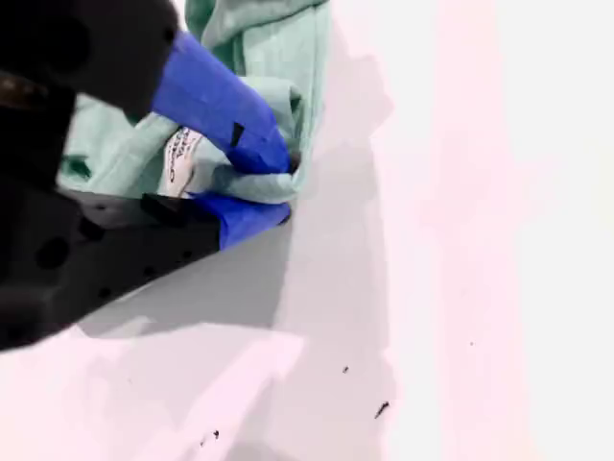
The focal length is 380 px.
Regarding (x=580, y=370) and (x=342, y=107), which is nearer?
(x=580, y=370)

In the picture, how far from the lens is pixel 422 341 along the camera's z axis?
0.407 feet

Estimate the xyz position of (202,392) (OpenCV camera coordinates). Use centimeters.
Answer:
(-4.7, 6.9, 16.6)

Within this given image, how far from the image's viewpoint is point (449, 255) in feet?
0.409

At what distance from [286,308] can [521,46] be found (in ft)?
0.415

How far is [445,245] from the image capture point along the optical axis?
0.413 ft

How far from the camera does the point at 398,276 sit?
0.433 feet

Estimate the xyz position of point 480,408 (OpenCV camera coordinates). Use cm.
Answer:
(5.1, 5.2, 11.2)

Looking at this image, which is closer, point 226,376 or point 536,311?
point 536,311

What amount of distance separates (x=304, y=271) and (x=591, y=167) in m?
0.101

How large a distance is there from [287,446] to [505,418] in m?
0.077

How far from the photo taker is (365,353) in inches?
5.23

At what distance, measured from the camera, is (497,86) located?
0.420ft

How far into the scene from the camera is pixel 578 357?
0.104 metres

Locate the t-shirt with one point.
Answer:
(260, 58)

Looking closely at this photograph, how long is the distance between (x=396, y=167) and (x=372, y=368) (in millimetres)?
72

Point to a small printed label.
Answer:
(179, 155)

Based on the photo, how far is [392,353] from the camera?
128 millimetres

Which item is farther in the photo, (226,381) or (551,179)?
(226,381)
